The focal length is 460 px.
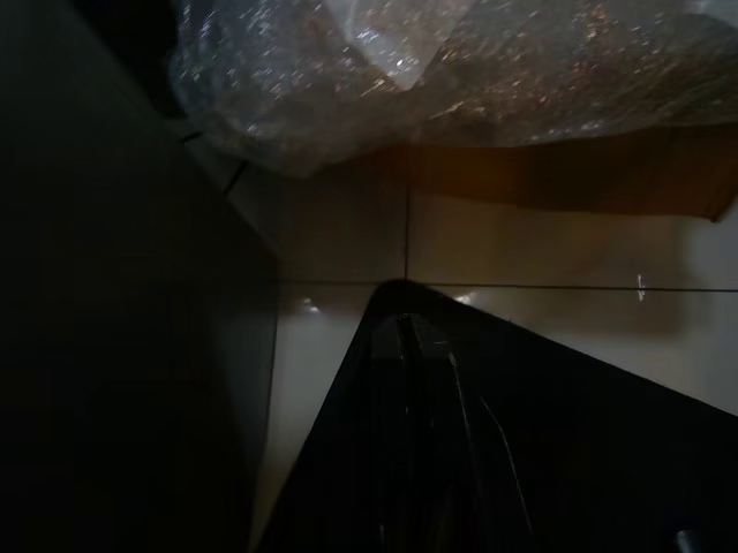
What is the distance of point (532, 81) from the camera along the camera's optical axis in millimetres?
360

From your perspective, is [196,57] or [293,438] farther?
[293,438]

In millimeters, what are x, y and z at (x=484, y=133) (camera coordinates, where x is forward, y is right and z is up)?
(400, 96, 126)

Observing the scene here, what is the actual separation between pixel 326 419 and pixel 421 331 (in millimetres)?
556

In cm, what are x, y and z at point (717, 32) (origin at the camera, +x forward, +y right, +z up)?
(30.4, 22.7, 16.3)

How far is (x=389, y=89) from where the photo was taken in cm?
36.2

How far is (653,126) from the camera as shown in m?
0.391

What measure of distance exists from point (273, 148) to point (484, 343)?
38.0 cm

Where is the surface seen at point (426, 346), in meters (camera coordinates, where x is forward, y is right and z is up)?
(0.083, 0.009, -0.012)

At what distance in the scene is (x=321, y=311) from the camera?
0.662 meters

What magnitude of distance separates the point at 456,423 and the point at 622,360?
24.64 inches

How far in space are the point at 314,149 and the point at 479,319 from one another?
0.341 m

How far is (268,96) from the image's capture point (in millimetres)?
380

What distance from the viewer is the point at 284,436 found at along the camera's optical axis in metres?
0.609

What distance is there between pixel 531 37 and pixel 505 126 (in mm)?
70

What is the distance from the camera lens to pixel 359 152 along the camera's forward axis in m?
0.442

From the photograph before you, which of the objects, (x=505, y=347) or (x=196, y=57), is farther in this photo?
(x=505, y=347)

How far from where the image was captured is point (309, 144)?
0.417 metres

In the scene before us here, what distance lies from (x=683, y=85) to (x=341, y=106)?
268 mm

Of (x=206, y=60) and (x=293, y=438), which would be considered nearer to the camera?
(x=206, y=60)

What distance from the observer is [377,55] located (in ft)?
1.153
